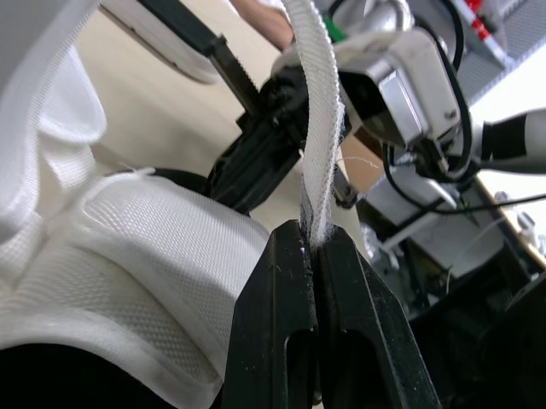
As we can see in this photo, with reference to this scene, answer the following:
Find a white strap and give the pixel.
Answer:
(318, 128)

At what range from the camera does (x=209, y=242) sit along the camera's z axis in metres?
0.12

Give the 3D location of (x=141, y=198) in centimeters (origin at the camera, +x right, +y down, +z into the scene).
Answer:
(-4.4, -0.2, 11.0)

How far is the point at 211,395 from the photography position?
0.08 meters

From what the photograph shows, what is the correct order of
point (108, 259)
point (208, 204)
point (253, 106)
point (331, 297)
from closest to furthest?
point (331, 297), point (108, 259), point (208, 204), point (253, 106)

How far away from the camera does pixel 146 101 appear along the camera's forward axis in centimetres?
25.6

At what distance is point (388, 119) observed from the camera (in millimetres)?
151

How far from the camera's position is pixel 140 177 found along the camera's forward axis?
121mm

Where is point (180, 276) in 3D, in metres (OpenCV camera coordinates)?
(-0.026, 0.020, 0.094)

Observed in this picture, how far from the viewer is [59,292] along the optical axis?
0.250ft

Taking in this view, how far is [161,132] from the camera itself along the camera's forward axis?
0.804 feet

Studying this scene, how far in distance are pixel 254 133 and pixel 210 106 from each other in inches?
6.28

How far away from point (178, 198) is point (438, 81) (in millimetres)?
119

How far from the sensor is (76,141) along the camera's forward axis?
0.11 metres

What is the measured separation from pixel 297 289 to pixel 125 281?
0.05 meters

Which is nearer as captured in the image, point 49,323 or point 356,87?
point 49,323

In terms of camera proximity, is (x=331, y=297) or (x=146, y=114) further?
(x=146, y=114)
